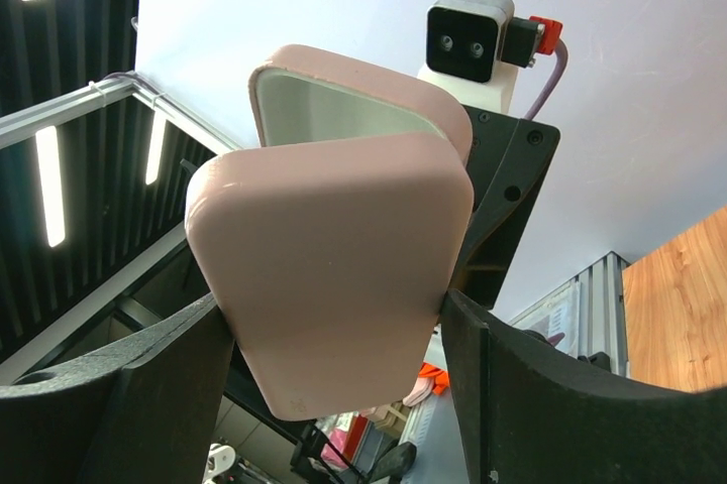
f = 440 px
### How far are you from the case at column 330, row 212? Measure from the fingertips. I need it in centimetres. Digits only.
5.4

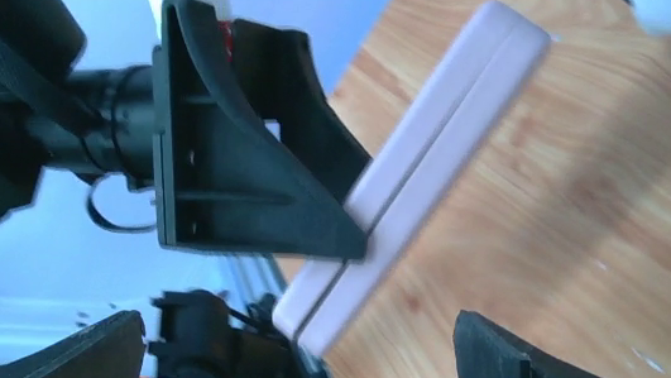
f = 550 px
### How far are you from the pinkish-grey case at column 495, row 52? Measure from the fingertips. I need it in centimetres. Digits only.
12.1

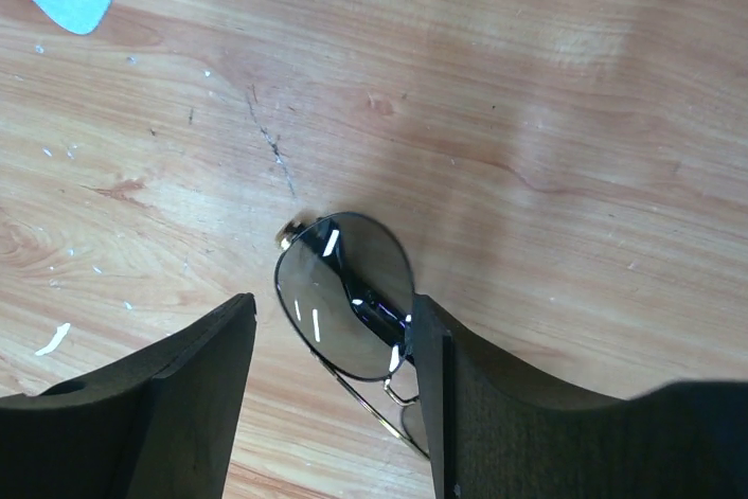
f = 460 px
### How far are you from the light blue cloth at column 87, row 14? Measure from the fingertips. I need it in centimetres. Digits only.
13.7

